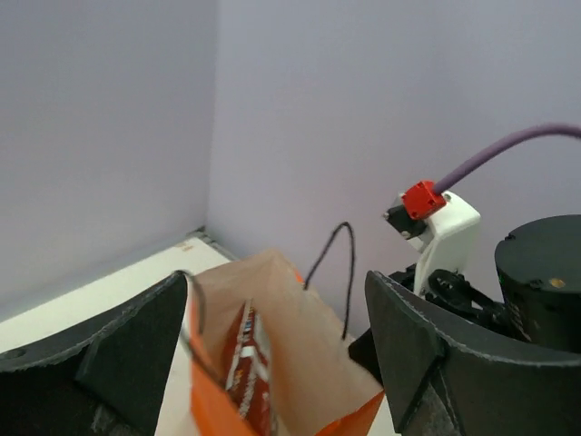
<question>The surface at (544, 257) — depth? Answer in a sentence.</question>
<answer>It's 15.0 cm away.</answer>
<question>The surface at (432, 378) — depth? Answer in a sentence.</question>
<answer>It's 8.3 cm away.</answer>
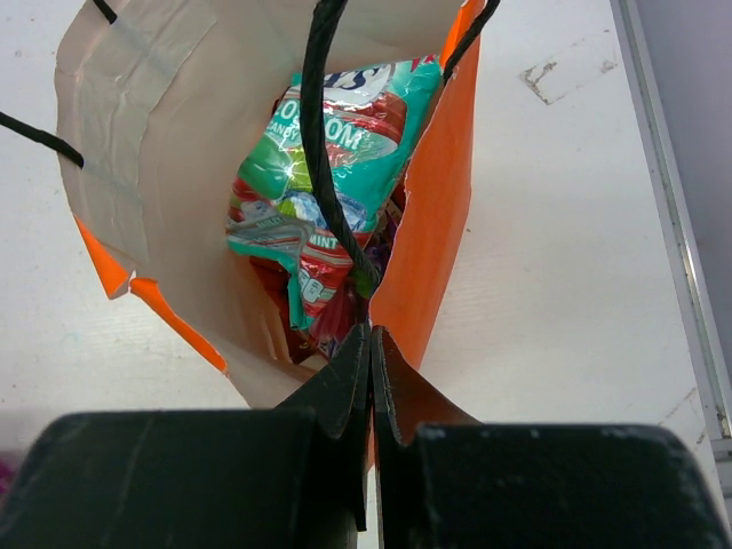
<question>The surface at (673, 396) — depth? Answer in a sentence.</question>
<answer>It's 38.6 cm away.</answer>
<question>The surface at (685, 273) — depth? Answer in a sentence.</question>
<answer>It's 42.0 cm away.</answer>
